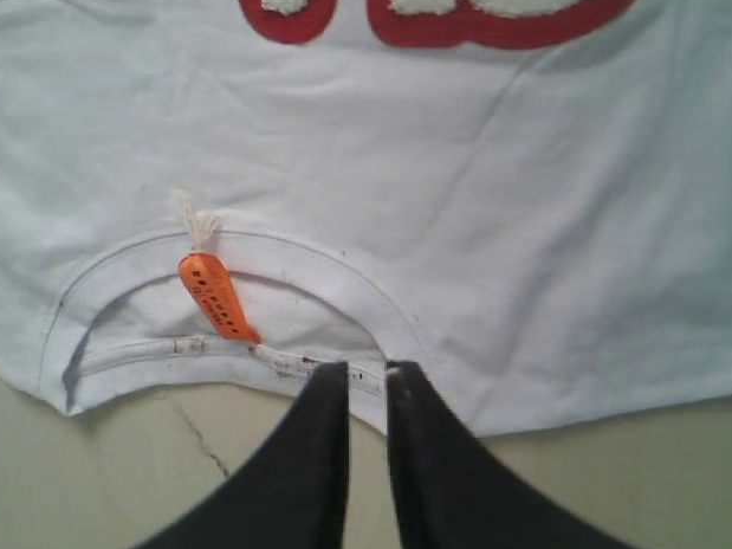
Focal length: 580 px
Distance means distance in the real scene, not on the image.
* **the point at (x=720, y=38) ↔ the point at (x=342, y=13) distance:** 12.7 centimeters
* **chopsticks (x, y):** Not in view
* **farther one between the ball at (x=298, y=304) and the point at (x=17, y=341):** Ball not found
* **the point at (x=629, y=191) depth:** 20.2 centimeters
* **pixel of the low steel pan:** Not in this picture
